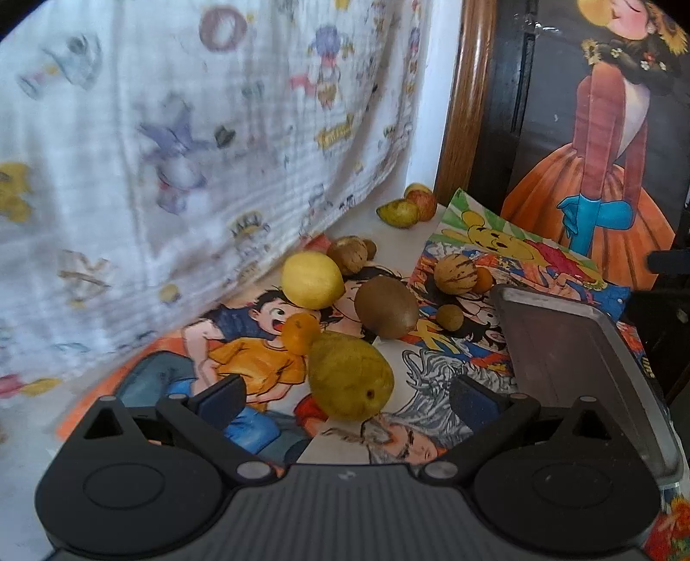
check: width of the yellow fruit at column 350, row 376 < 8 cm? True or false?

true

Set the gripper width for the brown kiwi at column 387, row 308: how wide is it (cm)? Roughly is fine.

5 cm

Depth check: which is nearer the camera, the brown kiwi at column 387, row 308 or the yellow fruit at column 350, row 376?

the yellow fruit

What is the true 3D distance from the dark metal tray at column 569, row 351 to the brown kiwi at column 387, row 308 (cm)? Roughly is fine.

23 cm

